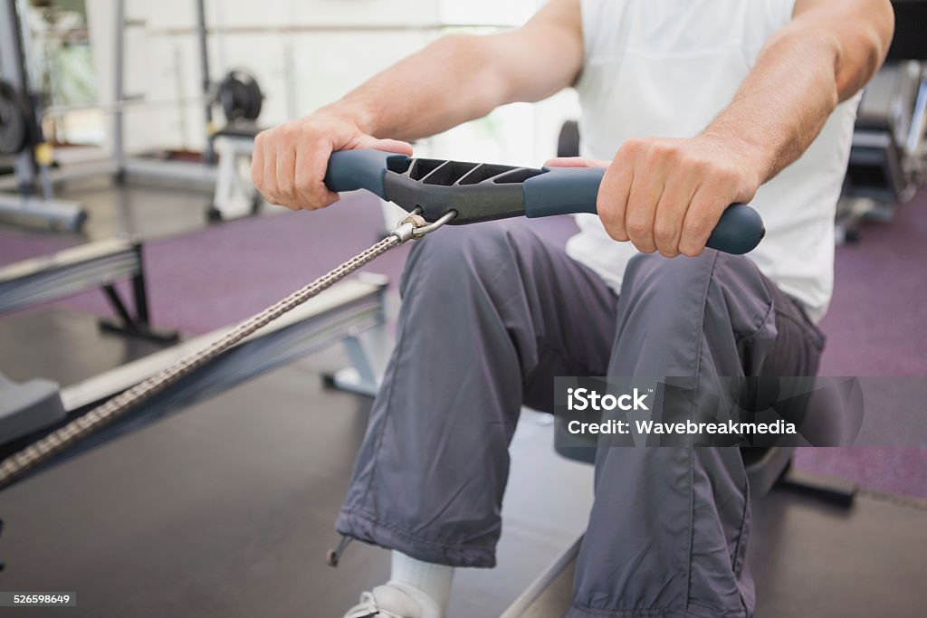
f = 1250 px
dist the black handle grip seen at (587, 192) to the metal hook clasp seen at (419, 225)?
Just about 13 cm.
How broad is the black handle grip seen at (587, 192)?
I'd put it at 3 cm.
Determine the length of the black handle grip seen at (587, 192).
close to 19 cm
